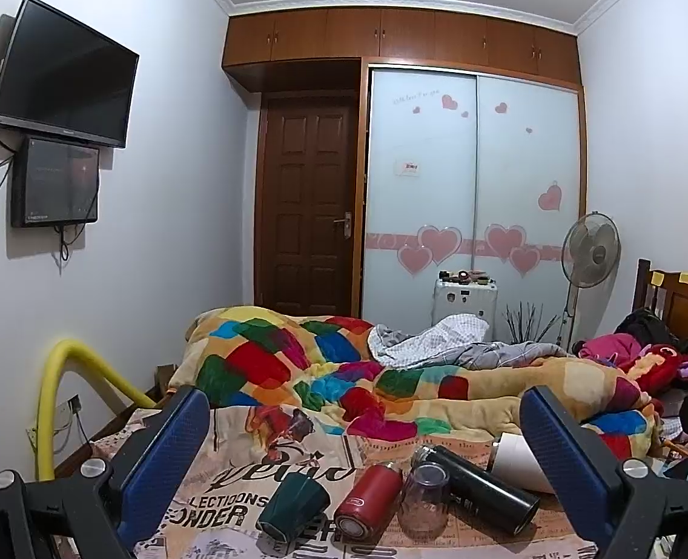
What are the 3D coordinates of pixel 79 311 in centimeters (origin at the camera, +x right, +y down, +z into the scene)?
(-106.4, 12.4, 121.3)

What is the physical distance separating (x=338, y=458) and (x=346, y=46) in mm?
2418

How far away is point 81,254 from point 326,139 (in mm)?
2180

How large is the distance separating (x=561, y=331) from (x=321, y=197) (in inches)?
81.03

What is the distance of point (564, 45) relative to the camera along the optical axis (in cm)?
196.1

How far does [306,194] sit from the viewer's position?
9.832ft

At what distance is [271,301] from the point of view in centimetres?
317.6

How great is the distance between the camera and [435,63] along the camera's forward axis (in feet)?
6.901

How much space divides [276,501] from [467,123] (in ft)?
7.758

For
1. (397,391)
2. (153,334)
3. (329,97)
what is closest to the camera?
(397,391)

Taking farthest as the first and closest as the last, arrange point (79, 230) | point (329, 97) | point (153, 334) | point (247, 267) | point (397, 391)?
point (247, 267), point (329, 97), point (153, 334), point (79, 230), point (397, 391)

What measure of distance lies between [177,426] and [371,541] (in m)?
0.442

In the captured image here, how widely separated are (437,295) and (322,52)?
177.1 cm

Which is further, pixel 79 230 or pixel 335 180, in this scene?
pixel 335 180

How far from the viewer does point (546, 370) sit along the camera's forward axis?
83.5cm

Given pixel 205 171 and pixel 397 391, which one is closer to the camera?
pixel 397 391

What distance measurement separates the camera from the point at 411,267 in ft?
7.782

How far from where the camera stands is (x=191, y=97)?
1.949 m

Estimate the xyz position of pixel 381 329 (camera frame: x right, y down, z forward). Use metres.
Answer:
(0.135, 0.182, 1.344)

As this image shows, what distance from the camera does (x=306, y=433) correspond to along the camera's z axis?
721 mm

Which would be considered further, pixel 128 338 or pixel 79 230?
pixel 128 338

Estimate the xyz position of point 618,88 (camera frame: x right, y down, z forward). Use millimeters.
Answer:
(1611, -1155, 1554)

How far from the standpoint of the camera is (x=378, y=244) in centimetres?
237.9
